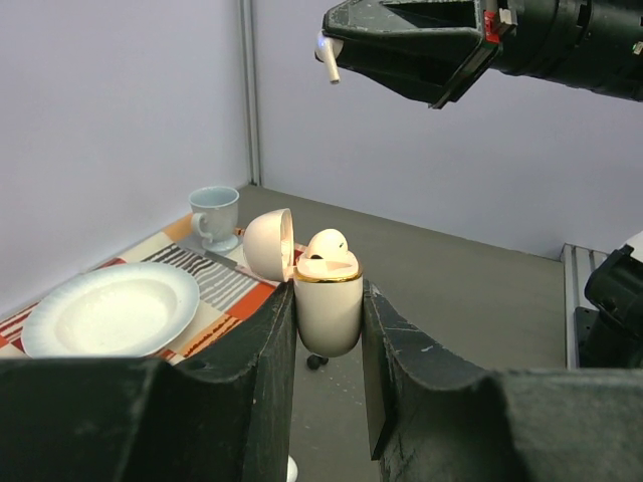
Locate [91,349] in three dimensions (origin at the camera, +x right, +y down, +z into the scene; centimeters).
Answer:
(-28.3, 13.1, 46.8)

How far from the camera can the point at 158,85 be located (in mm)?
708

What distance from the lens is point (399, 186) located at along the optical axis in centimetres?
86.1

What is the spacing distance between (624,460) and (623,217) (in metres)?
0.846

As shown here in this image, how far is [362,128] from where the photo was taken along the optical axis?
840mm

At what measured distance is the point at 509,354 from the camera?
1.687ft

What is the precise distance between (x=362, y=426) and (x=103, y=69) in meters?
0.641

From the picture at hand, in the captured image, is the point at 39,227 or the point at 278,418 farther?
the point at 39,227

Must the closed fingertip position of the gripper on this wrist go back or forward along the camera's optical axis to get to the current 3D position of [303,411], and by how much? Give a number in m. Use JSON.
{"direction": "forward", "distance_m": 0.284}

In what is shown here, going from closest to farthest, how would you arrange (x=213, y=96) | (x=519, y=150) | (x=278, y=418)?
1. (x=278, y=418)
2. (x=519, y=150)
3. (x=213, y=96)

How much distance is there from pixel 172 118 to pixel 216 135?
13.1cm

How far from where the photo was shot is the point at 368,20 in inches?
8.05

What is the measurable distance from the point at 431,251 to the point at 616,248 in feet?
1.135

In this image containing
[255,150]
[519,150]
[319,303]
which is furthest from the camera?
[255,150]

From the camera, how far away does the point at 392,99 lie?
78.6 centimetres

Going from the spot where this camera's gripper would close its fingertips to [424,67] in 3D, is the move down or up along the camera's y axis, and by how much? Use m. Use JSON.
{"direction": "up", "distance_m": 0.121}

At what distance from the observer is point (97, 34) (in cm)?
59.2

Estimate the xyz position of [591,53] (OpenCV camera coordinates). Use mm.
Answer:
(164, -116, 241)

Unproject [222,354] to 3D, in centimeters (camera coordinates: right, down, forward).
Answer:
(-2.2, 2.4, 8.1)

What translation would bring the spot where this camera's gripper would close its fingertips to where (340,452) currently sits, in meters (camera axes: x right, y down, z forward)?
(0.013, 0.193, 0.244)

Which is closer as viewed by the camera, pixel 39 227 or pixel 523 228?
pixel 39 227

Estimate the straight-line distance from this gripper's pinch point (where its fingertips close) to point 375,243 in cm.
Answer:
60.7

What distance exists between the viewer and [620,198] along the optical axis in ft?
2.253

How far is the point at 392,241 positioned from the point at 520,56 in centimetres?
53.1

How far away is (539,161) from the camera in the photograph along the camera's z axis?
2.352 ft

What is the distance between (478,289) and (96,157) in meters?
0.662

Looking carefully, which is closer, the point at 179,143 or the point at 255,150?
the point at 179,143
